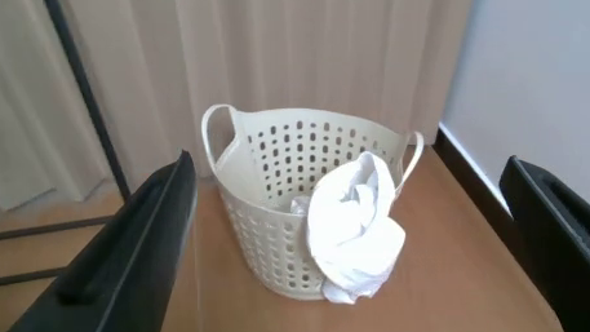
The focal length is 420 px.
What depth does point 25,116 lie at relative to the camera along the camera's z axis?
1.059 metres

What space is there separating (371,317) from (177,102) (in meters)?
0.747

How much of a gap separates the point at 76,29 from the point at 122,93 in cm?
18.4

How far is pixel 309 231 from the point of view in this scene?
0.701 m

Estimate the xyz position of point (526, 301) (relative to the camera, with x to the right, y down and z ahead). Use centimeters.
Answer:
(56.3, 33.0, 96.7)

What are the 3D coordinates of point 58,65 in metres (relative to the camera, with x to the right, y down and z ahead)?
(-0.577, -0.245, 1.072)

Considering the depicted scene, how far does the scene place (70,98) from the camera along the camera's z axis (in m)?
1.127

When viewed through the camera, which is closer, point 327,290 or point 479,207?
point 327,290

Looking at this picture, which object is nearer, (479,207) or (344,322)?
(344,322)

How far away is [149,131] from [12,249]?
0.474m

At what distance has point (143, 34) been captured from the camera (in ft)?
3.511

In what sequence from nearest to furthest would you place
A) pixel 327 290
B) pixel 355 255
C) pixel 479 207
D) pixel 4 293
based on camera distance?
1. pixel 355 255
2. pixel 327 290
3. pixel 4 293
4. pixel 479 207

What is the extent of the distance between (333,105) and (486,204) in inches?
20.97

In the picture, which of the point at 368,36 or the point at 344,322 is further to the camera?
the point at 368,36

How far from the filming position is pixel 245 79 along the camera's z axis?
3.771 ft

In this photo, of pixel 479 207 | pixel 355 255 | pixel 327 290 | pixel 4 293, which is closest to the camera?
pixel 355 255

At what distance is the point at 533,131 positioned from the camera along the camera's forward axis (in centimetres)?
96.8

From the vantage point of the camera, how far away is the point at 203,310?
97.6cm

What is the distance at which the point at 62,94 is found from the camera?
1112 mm

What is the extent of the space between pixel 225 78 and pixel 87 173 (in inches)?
19.29

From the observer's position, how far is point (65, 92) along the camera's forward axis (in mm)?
1115

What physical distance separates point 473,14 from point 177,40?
30.87 inches

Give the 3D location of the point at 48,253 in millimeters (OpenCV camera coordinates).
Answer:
(-647, 232, 1120)
